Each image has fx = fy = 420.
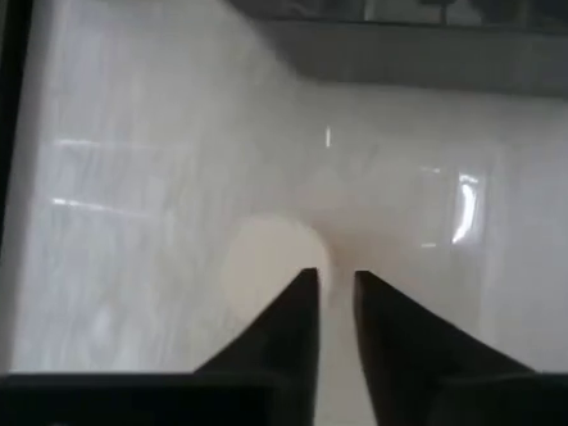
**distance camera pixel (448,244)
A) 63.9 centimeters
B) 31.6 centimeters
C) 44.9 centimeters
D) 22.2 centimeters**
D

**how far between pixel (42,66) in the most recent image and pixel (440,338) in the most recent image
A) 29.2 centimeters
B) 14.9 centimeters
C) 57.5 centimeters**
A

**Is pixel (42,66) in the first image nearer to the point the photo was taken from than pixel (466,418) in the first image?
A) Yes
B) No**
B

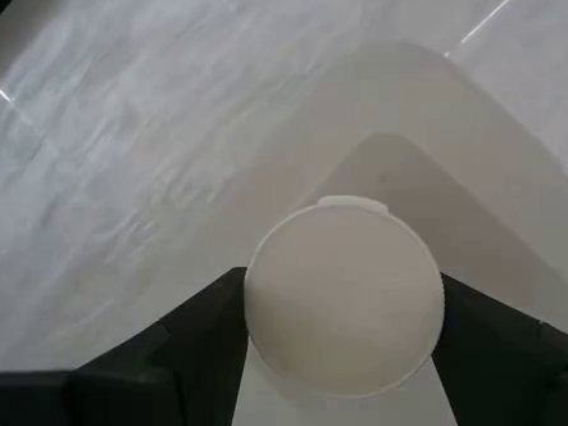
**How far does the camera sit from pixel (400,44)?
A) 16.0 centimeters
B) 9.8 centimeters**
A

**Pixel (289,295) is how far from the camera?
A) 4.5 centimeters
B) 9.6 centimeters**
B

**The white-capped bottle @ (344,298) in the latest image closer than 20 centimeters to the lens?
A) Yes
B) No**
A

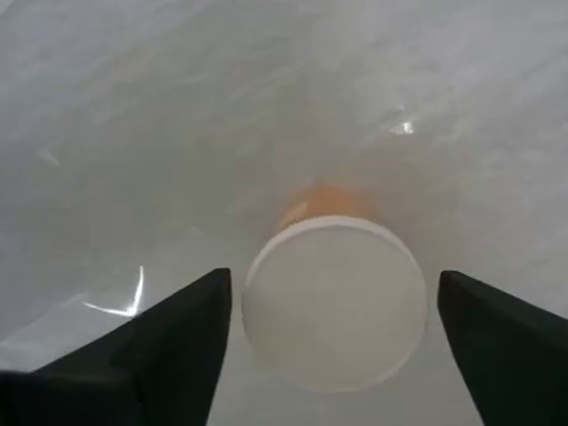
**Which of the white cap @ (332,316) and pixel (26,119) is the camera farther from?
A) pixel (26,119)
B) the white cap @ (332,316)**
A

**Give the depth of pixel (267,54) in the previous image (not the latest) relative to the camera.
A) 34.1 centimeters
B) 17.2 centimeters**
B

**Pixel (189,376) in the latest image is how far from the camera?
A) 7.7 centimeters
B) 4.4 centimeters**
A

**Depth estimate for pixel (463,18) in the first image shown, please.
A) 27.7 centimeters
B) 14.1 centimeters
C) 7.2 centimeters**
B

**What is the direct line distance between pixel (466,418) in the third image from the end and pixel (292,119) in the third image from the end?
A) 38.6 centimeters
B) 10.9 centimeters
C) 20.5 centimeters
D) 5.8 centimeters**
C

